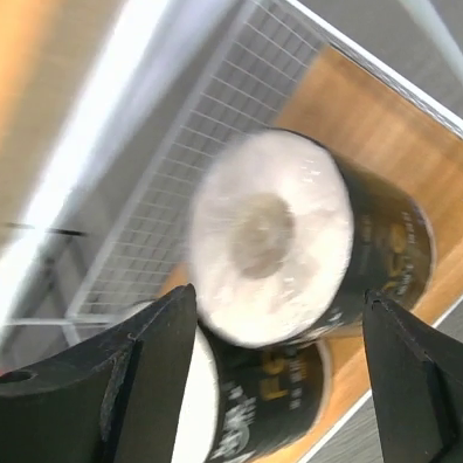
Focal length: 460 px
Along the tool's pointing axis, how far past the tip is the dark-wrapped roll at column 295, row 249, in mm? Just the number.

45

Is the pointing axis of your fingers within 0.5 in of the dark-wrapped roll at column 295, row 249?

no

